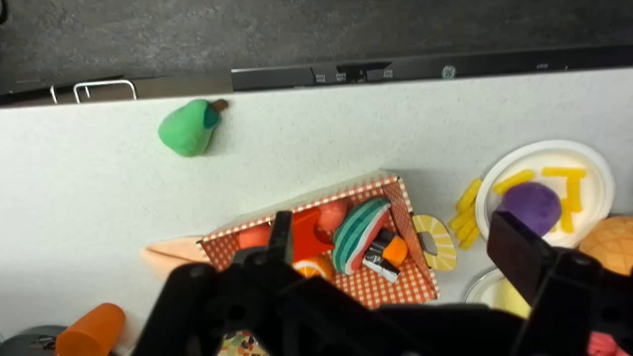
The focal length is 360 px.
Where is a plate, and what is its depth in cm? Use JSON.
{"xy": [606, 183], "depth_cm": 48.3}
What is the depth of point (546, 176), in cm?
49.2
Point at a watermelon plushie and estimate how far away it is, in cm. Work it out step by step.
Position in the image: (357, 237)
Endpoints: (335, 268), (378, 196)
Apparent size = sqrt((378 - 335)**2 + (268 - 196)**2) = 84 px
Real size ~ 12.3 cm
Depth = focal length * real size / apparent size = 360 * 12.3 / 84 = 52.7 cm
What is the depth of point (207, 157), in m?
0.524
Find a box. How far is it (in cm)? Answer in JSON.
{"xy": [418, 237], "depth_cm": 43.9}
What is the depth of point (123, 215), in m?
0.568
